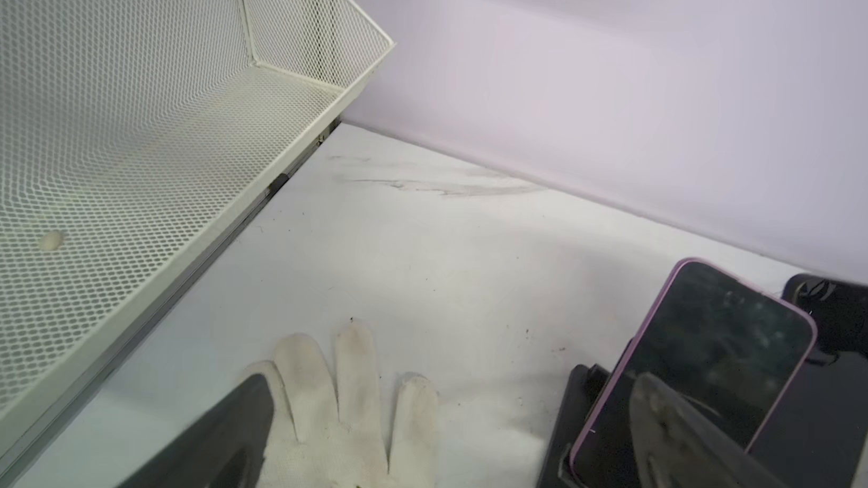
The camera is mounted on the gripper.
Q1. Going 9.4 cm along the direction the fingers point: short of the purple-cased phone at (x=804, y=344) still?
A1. Nope

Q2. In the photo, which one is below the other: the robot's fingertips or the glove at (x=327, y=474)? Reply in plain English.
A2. In the photo, the glove at (x=327, y=474) is below the robot's fingertips.

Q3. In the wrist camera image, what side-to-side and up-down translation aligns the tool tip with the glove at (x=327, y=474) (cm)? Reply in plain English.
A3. To face the glove at (x=327, y=474) head-on, the hand should translate 8.5 cm to the left and 17.2 cm down.

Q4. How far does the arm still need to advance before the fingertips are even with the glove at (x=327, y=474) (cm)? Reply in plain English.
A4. Along where the gripper points, the separation between its tips and the glove at (x=327, y=474) is 6.9 cm.

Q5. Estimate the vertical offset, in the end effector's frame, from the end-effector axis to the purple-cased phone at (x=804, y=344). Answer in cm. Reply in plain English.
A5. The up/down offset of the purple-cased phone at (x=804, y=344) from the tool axis, in the gripper's own frame, is 6.6 cm down.

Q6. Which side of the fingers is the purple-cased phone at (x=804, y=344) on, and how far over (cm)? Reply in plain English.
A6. Taken left-right from the claw, the purple-cased phone at (x=804, y=344) is located 18.7 cm to the right.

